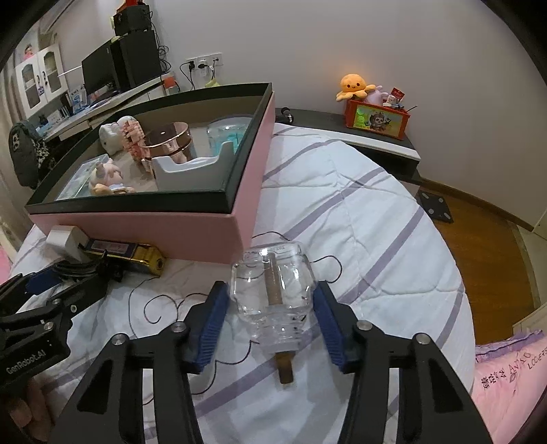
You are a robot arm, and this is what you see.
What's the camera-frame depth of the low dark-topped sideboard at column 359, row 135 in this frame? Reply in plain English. The photo places the low dark-topped sideboard at column 359, row 135 at a depth of 872 mm.
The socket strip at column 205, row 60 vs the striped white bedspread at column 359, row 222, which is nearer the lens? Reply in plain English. Checking the socket strip at column 205, row 60 against the striped white bedspread at column 359, row 222, the one with less depth is the striped white bedspread.
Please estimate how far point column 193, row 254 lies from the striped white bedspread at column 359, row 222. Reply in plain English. The distance of point column 193, row 254 from the striped white bedspread at column 359, row 222 is about 118 mm.
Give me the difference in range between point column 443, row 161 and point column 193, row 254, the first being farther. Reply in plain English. Relative to the camera, point column 443, row 161 is deeper than point column 193, row 254 by 899 mm.
